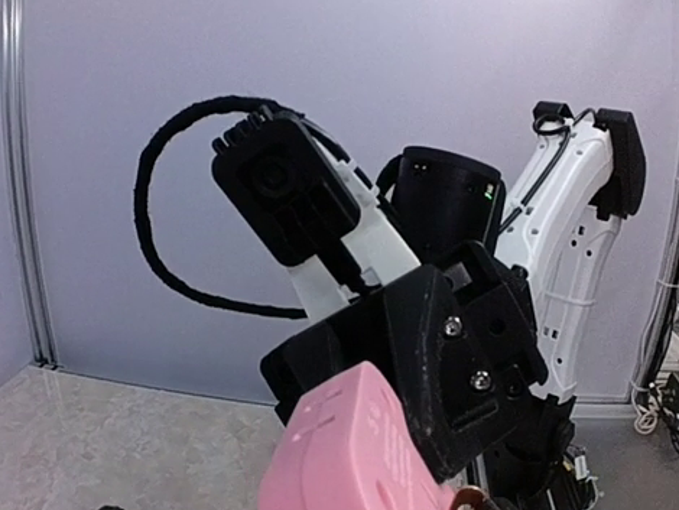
between pixel (554, 490) and pixel (299, 156) which is further from camera
Pixel (554, 490).
Check if pixel (411, 361) is closer to camera than pixel (52, 255). Yes or no?
Yes.
Between pixel (522, 57) and pixel (344, 471), which is at greater depth?
Pixel (522, 57).
Estimate the camera's range to pixel (415, 165).
261 millimetres.
Pixel (299, 156) to pixel (411, 361), how far?
79 millimetres.
